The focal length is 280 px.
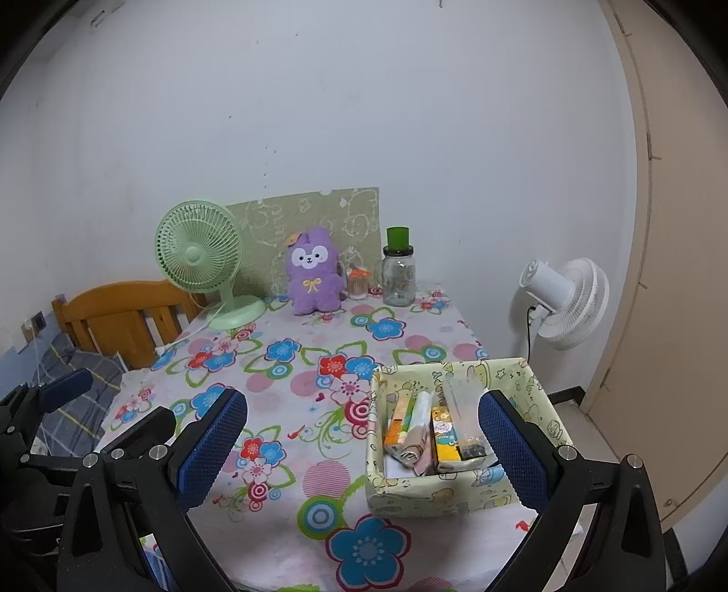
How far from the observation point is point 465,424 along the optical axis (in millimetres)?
264

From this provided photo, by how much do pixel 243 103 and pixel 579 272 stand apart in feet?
3.45

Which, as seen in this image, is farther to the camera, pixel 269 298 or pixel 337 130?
pixel 269 298

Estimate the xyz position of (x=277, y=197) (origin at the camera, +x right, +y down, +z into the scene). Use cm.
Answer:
(-22.6, -30.9, 68.8)

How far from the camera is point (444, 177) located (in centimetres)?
68.1

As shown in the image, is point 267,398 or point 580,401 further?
point 580,401

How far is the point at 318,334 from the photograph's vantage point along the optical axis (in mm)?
597

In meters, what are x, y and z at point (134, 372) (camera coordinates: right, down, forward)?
(-0.697, 0.185, 0.636)

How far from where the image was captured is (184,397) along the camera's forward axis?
423mm

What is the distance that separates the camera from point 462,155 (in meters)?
0.65

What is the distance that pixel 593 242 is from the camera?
753 mm

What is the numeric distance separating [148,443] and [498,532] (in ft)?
1.04

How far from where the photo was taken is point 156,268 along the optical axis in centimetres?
73.8

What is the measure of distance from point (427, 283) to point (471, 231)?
205mm

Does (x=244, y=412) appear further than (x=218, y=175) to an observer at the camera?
No

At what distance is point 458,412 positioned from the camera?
0.919 ft

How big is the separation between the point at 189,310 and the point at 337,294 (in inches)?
19.55

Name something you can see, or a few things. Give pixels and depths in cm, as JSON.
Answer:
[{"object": "pale green patterned box", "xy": [455, 496], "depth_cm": 19.2}]
